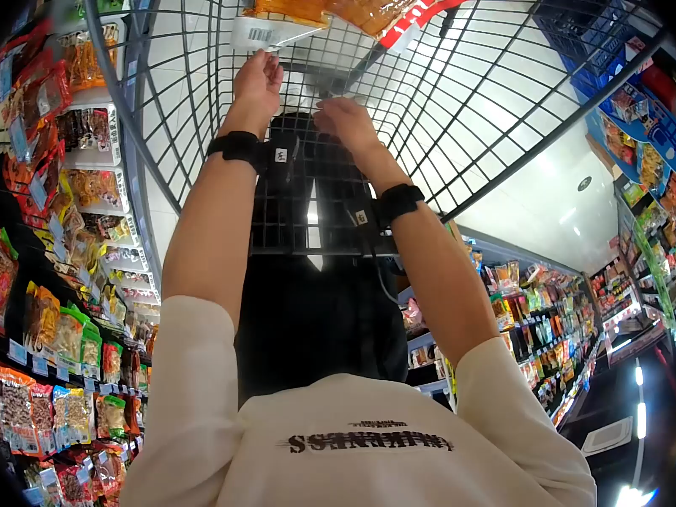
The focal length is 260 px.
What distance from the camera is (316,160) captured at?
19.63 inches

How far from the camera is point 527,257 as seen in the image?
2.14m

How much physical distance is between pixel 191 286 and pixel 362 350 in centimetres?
37.7

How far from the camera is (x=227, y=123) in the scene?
0.26m

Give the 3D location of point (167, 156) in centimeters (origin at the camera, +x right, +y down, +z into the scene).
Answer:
(-50.2, -28.6, 60.8)

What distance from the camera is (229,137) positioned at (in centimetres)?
24.8

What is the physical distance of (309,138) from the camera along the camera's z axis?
0.50m

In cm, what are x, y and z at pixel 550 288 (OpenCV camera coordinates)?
(286.4, 47.1, 259.7)

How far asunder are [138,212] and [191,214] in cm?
100.8

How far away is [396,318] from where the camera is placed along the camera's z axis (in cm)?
51.9

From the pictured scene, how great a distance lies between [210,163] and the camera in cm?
24.1

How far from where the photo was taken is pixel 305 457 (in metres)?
0.13

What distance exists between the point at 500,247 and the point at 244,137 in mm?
2257

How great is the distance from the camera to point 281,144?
46.9 centimetres

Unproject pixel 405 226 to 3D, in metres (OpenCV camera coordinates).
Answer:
(0.081, -0.032, 0.305)
